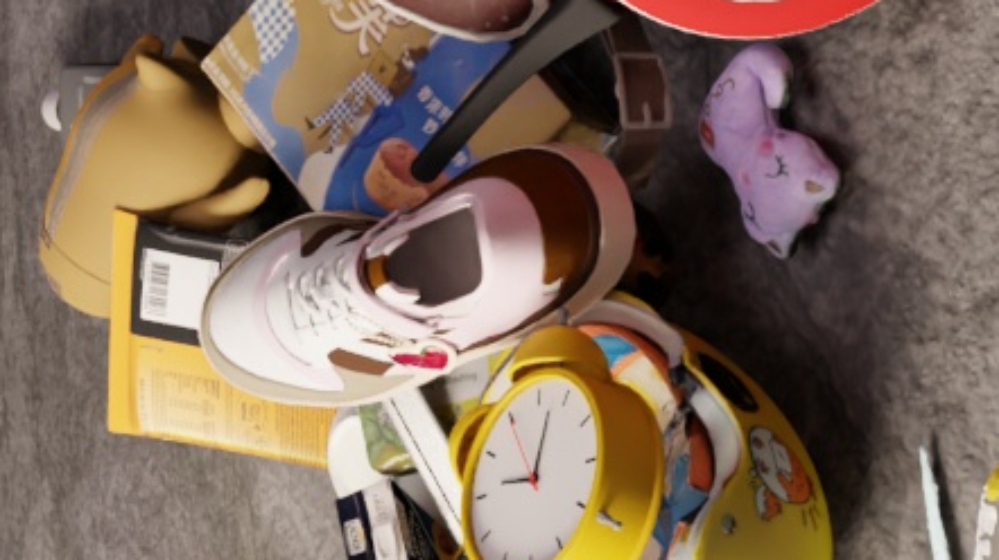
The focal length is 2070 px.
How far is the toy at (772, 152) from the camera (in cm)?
104.6
